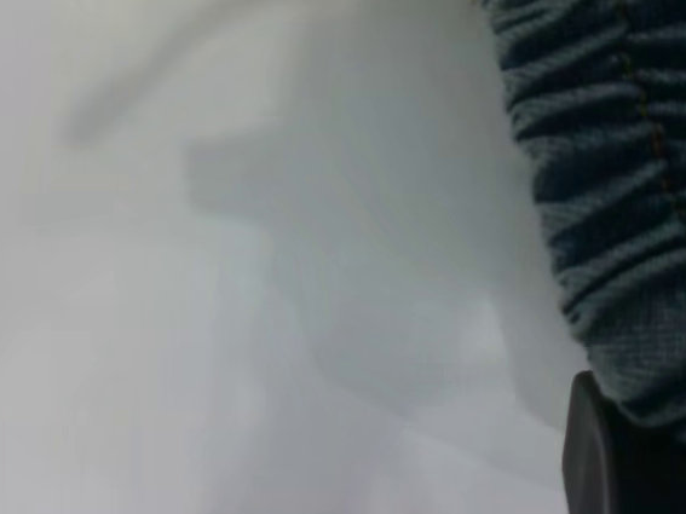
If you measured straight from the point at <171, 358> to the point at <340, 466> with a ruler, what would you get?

5.2 centimetres

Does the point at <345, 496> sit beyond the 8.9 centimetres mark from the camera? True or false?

True

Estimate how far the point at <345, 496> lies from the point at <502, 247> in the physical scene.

7.9 centimetres

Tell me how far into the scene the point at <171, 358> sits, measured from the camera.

18.2 centimetres

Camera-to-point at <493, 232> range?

17.4 centimetres

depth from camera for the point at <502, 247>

17.5 centimetres

